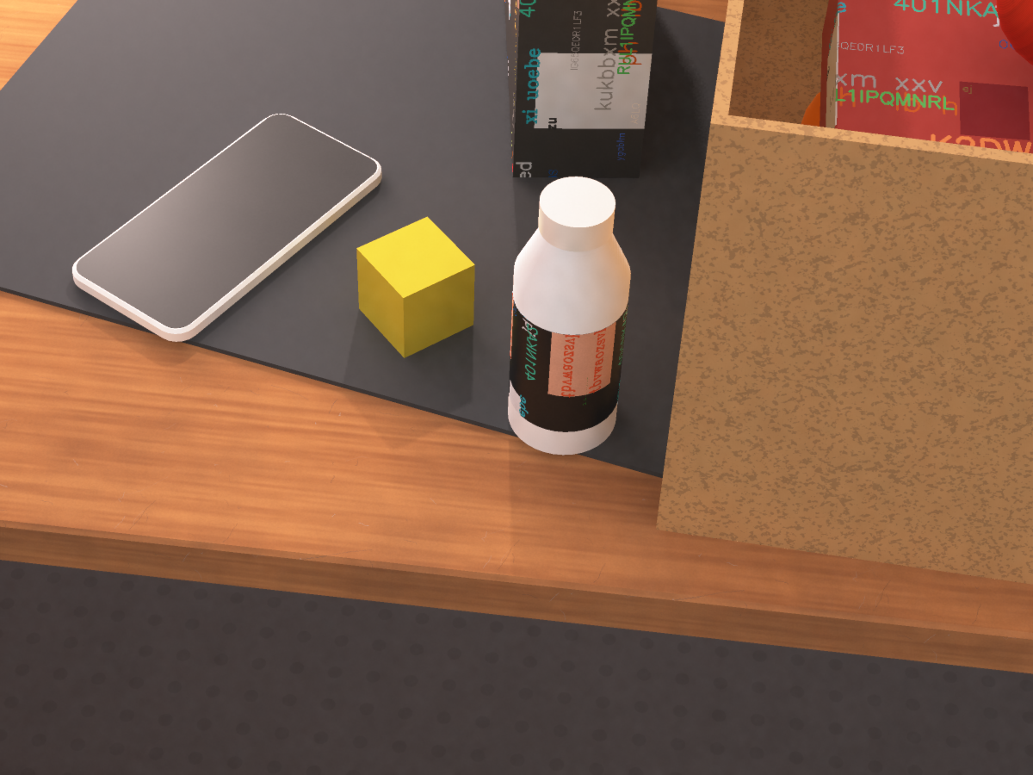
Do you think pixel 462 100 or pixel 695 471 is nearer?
pixel 695 471

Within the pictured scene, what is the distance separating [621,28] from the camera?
897 mm

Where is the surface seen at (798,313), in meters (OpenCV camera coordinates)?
(0.104, -0.027, 0.713)

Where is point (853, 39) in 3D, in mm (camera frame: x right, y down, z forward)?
(148, -152, 848)

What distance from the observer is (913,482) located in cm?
77.0

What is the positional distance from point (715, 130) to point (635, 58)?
0.262 meters

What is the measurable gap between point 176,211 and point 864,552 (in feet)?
1.193

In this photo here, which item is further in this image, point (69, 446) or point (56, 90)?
point (56, 90)

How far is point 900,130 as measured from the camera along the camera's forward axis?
32.34 inches

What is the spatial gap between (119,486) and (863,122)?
35.3 centimetres

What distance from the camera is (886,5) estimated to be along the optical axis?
0.858 meters

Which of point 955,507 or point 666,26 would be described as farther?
point 666,26

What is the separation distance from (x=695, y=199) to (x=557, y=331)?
19.8cm

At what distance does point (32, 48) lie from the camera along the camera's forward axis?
1024mm

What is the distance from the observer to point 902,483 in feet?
2.530

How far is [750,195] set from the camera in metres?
0.676

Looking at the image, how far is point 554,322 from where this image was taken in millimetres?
781
